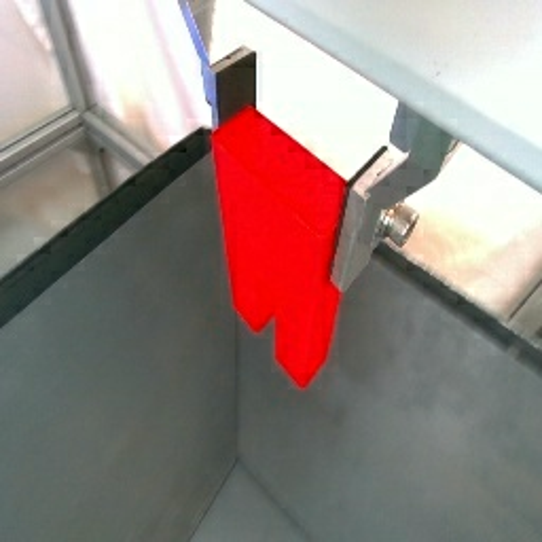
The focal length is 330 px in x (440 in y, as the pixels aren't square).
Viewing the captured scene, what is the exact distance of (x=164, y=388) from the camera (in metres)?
0.29

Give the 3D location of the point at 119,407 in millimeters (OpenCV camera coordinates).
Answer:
(-117, 81, 266)

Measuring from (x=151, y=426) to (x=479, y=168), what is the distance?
34.8 cm

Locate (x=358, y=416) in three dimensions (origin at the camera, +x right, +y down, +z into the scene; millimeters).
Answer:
(84, 96, 295)

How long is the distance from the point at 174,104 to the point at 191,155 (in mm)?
226

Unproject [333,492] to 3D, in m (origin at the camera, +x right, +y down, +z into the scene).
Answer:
(0.063, 0.150, 0.301)

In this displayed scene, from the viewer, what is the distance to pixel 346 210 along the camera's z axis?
4.55 inches

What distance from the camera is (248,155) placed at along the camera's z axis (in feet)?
0.47

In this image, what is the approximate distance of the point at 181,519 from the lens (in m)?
0.30

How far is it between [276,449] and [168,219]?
0.638 feet

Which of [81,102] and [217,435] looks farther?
[81,102]

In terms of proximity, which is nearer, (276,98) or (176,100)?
(276,98)

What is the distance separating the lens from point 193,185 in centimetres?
31.7

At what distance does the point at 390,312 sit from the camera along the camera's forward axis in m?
0.29

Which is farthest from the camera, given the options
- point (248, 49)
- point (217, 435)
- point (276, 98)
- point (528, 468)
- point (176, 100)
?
point (176, 100)

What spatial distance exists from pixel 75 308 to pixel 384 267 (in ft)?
0.83

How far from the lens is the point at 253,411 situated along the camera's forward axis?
0.33 metres

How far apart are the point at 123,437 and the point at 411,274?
0.869 feet

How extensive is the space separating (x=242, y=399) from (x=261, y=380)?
2.6 cm

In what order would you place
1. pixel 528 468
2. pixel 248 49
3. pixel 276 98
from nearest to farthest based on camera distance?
pixel 248 49 < pixel 528 468 < pixel 276 98

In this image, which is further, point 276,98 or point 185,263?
point 276,98

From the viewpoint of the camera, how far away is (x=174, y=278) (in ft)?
0.98

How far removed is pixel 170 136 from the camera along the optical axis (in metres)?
0.58
